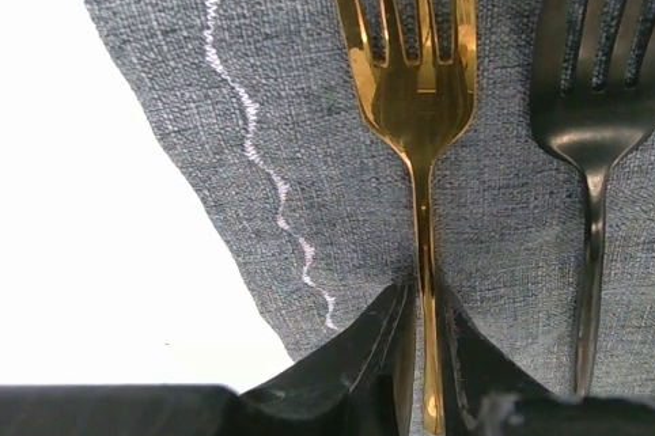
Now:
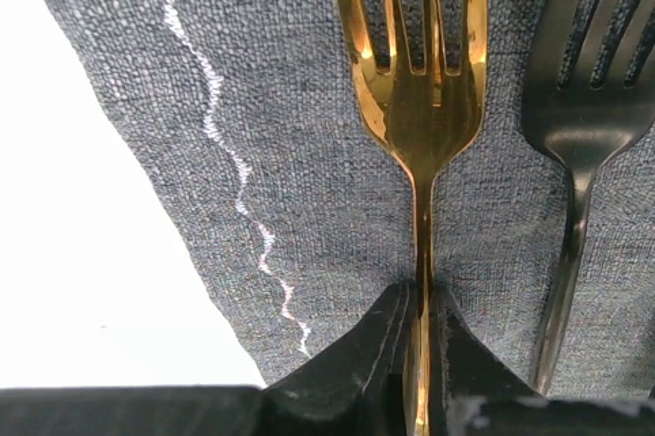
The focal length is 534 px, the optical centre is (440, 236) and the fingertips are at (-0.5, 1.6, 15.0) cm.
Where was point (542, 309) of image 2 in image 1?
[573, 311]
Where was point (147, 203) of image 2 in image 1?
[200, 223]
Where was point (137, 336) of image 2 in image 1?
[198, 351]
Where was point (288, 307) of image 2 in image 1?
[332, 317]
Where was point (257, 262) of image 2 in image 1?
[300, 275]
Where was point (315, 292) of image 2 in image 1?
[356, 302]
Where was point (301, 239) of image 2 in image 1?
[338, 251]
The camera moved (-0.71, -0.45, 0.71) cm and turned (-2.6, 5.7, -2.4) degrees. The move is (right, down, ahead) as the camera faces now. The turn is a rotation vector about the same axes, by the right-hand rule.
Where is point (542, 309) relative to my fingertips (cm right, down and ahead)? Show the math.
Match in image 1: (573, 311)
Lens distortion: small
With the camera's turn undone = (573, 311) rotated by (2.6, -5.7, 2.4) degrees = (515, 289)
Disparity in x = 515 - 542 = -27 px
Pixels from centre = 515 - 440 = 75 px
Depth = (focal length · move right - pixels from centre · move ahead) / disparity = (534 · (-0.71) - 75 · 0.71) / (-27) = (-379.14 - 53.25) / (-27) = -432.39 / (-27) = 16.0 cm
Right of the camera = (x - centre x) · depth / focal length = (542 - 440) · 16.0 / 534 = 3.1 cm
Down from the camera = (y - centre y) · depth / focal length = (309 - 236) · 16.0 / 534 = 2.2 cm
Offset = (right, down, depth) - fingertips = (3.1, 2.2, 16.0) - (-0.5, 1.6, 15.0) = (3.6, 0.6, 1.0) cm
Between the fingers? maybe
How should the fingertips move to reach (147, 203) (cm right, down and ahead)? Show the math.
Match in image 1: (200, 223)
Lens distortion: small
With the camera's turn undone = (200, 223) rotated by (2.6, -5.7, 2.4) degrees = (134, 186)
Disparity in y = 186 - 203 = -17 px
Pixels from centre = 186 - 236 = -50 px
Depth = (focal length · move down - pixels from centre · move ahead) / disparity = (534 · (-0.45) - (-50) · 0.71) / (-17) = (-240.3 - (-35.5)) / (-17) = -204.8 / (-17) = 12.0 cm
Right of the camera = (x - centre x) · depth / focal length = (147 - 440) · 12.0 / 534 = -6.6 cm
Down from the camera = (y - centre y) · depth / focal length = (203 - 236) · 12.0 / 534 = -0.7 cm
Offset = (right, down, depth) - fingertips = (-6.6, -0.7, 12.0) - (-0.5, 1.6, 15.0) = (-6.1, -2.3, -3.0) cm
Between the fingers? no
